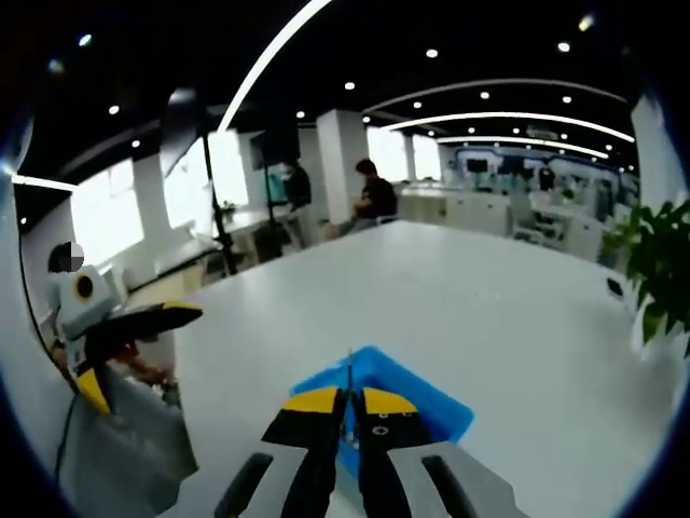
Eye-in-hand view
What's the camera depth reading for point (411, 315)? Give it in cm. 43.4 cm
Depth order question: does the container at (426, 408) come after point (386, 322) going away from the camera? no
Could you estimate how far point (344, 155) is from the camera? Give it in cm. 337.8 cm
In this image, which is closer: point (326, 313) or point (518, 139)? point (326, 313)
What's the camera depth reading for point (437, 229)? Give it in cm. 101.6 cm
